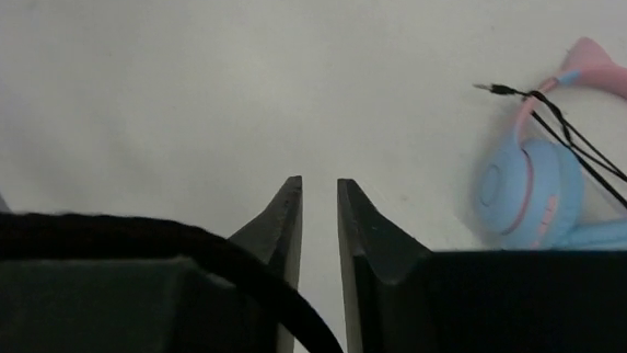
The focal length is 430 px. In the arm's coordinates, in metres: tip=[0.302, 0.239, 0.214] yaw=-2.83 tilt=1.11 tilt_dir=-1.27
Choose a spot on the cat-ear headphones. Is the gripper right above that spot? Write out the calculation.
Cat-ear headphones: pixel (530, 196)
Spot straight below the gripper: (320, 215)
Offset right in the picture ≈ 0.147 m
Offset up in the picture ≈ 0.007 m
Picture right, in the arm's axes = (cos(yaw), sin(yaw)) = (cos(-2.83), sin(-2.83)) = (-0.952, -0.307)
Picture up, in the arm's axes = (-sin(yaw), cos(yaw)) = (0.307, -0.952)
Move = offset right × picture right + offset up × picture up = 0.147 × (-0.952, -0.307) + 0.007 × (0.307, -0.952) = (-0.138, -0.052) m
Target = tip + move = (0.302, 0.239) + (-0.138, -0.052) = (0.164, 0.187) m
Distance to move = √((-0.138)² + (-0.052)²) = 0.147 m
Lined up (within 0.02 m)? 0.147 ≥ 0.02, so no
